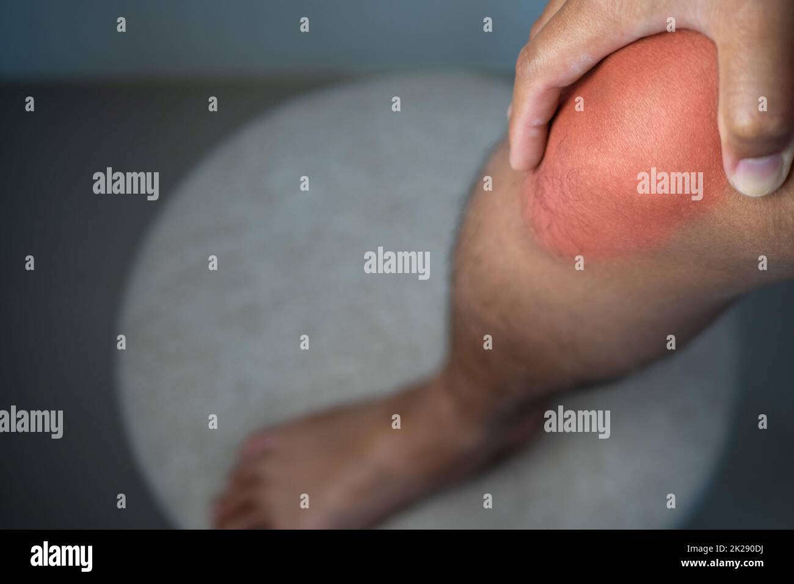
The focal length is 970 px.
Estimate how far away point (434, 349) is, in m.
0.92
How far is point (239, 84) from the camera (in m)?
0.99
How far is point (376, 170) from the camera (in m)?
0.97
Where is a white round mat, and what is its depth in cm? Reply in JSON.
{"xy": [375, 316], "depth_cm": 93.1}
